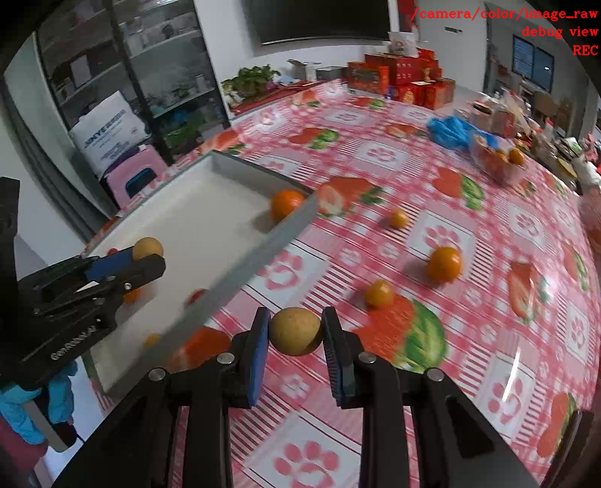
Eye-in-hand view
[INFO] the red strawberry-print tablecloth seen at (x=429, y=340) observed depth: 157 mm
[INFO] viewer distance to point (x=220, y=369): 69 mm
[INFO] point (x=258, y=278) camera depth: 216 mm
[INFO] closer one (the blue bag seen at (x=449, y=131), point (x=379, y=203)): point (x=379, y=203)
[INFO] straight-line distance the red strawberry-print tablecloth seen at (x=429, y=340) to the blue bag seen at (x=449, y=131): 378 mm
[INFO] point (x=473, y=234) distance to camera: 208 mm
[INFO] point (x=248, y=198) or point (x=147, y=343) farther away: point (x=248, y=198)
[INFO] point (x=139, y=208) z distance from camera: 271 mm
